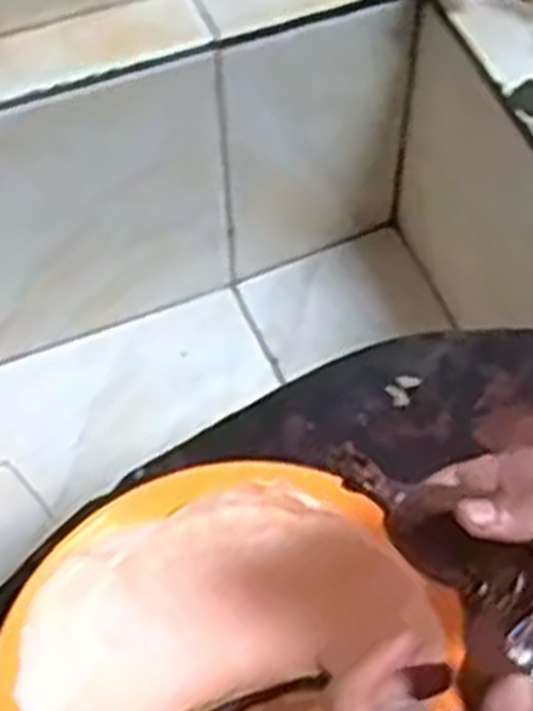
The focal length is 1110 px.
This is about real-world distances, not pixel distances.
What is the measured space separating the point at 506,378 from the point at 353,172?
38.9 centimetres

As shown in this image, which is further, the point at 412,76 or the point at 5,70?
the point at 412,76

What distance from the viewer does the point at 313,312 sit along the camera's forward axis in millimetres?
964

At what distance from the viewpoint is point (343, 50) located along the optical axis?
0.795 meters

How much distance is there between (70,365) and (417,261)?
0.317 m

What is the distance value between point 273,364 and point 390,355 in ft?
1.181

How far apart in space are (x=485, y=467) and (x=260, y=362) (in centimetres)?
53.5

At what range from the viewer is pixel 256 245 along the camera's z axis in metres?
0.951

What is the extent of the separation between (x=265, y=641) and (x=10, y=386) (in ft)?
1.597

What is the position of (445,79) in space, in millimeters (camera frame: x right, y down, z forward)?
(130, -201, 800)

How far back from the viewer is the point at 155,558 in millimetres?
522

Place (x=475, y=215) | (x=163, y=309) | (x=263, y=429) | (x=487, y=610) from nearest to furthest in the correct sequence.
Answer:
(x=487, y=610) → (x=263, y=429) → (x=475, y=215) → (x=163, y=309)

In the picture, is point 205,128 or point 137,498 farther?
point 205,128

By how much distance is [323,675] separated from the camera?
499mm

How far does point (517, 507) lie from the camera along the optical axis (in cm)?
36.6

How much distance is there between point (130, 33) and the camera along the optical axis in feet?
2.435

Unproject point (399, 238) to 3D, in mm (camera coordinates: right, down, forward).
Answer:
(121, -107, 1005)

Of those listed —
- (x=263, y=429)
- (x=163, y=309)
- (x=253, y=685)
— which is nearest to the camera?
(x=253, y=685)

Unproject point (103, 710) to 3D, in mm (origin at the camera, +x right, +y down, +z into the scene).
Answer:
(-71, 154, 488)

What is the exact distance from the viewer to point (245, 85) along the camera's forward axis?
0.795 metres

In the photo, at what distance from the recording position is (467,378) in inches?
23.08

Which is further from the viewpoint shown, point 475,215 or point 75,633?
point 475,215

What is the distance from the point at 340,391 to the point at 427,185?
344 mm
